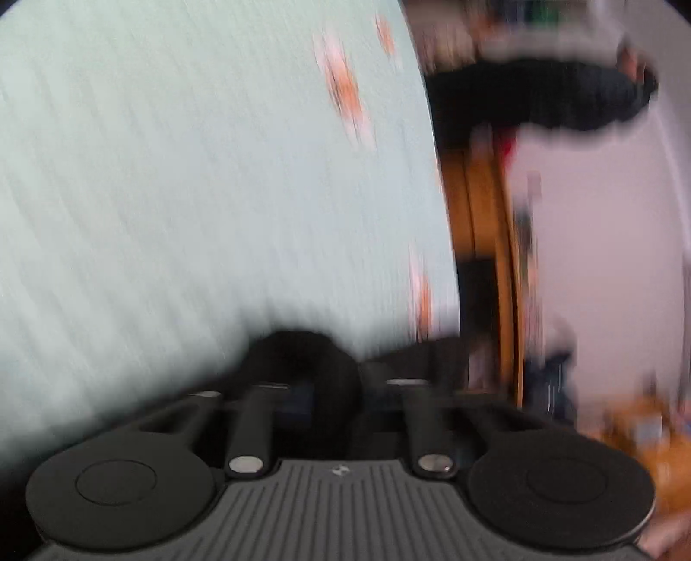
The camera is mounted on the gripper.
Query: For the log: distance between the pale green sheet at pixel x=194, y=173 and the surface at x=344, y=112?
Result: about 220 mm
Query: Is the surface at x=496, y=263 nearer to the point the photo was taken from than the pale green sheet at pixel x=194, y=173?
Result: no
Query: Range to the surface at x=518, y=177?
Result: about 1647 mm
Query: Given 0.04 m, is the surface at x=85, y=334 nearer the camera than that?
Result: no
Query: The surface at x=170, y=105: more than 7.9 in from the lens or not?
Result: no
